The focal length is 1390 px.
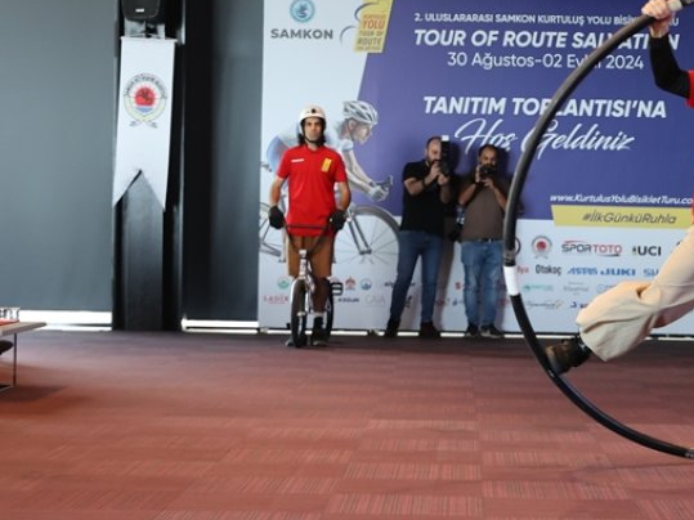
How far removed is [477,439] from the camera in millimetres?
6077

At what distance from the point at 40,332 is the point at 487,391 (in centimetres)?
546

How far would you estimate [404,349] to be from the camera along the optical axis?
11.0 m

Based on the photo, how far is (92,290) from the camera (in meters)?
13.2

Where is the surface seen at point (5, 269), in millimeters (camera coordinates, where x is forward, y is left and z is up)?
(13132, 3140, -93)

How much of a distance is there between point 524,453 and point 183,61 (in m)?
7.94

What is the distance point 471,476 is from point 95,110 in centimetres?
879

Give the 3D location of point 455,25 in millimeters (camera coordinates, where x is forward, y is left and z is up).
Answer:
(12378, -965, 2088)

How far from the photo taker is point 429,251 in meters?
12.2

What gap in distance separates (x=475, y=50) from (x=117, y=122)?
3.27 meters

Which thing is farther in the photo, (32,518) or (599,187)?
(599,187)

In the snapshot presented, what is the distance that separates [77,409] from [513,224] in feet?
9.88

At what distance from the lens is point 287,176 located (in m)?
11.0

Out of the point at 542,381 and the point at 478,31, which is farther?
the point at 478,31

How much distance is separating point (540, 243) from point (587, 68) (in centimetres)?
747

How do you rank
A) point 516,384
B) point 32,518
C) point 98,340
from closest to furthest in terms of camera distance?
point 32,518 < point 516,384 < point 98,340

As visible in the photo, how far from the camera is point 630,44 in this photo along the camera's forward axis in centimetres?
1217

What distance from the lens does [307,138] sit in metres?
10.8

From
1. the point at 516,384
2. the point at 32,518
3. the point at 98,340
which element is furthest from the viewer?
the point at 98,340

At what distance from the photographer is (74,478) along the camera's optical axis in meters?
5.02

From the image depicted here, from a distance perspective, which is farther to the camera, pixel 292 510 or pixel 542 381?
pixel 542 381

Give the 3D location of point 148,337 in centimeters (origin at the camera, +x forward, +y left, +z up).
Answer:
(1196, 168, -66)

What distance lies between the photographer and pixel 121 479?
197 inches
